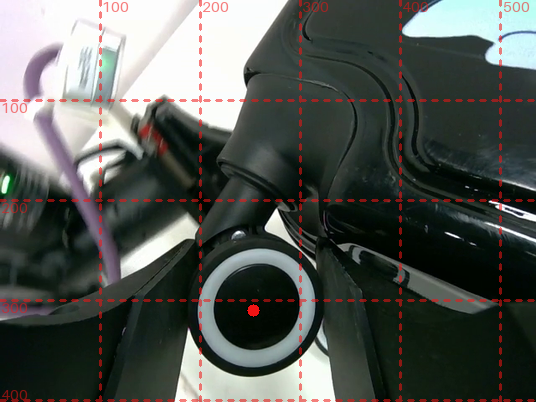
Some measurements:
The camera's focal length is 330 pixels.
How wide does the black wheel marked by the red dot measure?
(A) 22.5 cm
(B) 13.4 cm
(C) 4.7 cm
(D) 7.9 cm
C

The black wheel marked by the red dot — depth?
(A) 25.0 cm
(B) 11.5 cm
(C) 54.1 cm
B

